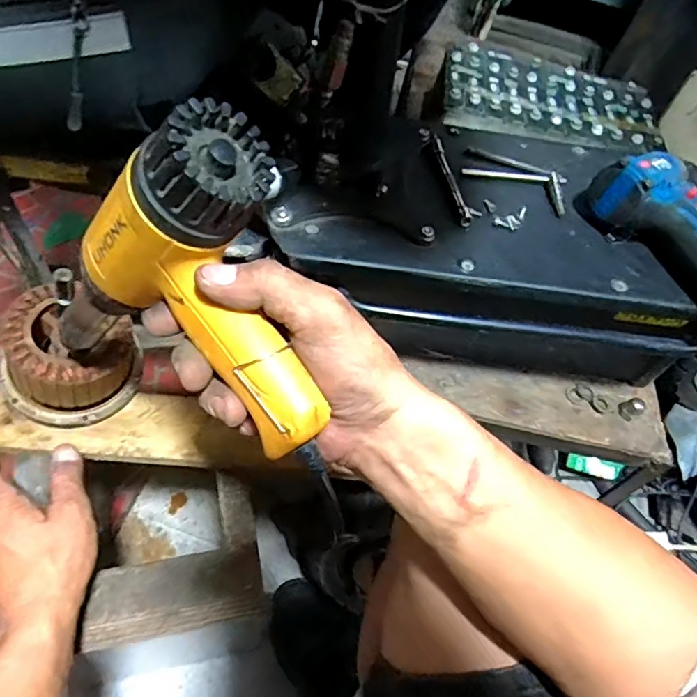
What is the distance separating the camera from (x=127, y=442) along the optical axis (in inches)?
20.20

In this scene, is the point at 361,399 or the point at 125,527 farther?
the point at 125,527

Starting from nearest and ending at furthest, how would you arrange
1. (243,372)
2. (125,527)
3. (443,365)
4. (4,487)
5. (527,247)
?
(243,372) → (4,487) → (527,247) → (443,365) → (125,527)

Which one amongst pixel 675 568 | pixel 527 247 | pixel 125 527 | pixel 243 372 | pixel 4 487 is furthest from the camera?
pixel 125 527

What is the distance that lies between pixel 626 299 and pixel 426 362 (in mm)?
207

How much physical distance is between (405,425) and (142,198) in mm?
166

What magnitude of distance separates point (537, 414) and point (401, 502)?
31.9 centimetres

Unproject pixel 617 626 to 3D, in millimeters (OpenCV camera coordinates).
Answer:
(143, 148, 287)

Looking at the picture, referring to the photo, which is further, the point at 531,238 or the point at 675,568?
the point at 531,238

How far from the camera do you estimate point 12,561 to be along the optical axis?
0.388 m

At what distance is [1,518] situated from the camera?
0.402m

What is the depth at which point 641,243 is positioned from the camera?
493 mm

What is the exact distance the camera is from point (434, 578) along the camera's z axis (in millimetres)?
354

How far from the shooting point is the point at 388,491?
0.302 meters

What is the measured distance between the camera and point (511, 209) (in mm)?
502

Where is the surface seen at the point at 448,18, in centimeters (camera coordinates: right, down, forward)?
(32.8, -108.3, 176.7)

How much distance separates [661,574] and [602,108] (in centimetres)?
67.6

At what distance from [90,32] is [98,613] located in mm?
422

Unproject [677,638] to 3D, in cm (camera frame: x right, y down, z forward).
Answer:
(17.9, 15.8, 29.4)

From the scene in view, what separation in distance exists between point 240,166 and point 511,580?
0.834ft

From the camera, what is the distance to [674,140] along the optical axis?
101.5 cm

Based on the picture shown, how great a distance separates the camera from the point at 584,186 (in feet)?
1.684

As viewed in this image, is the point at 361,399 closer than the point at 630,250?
Yes
